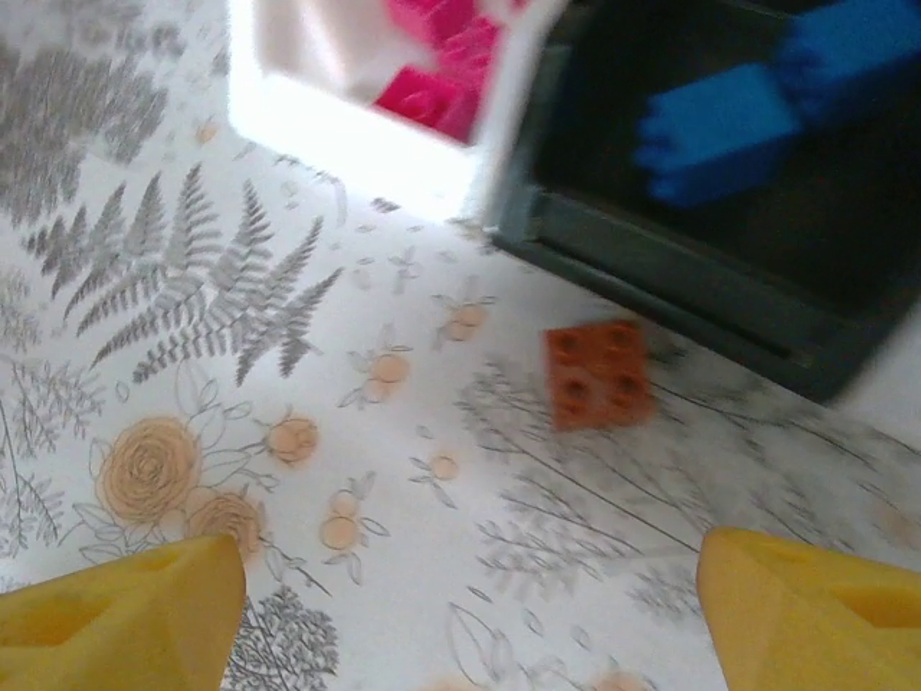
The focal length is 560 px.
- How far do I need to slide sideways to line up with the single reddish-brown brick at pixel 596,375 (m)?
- Right by 0.042 m
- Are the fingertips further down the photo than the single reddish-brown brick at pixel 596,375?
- Yes
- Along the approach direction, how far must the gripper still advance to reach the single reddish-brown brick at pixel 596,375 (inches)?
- ~3.6 in
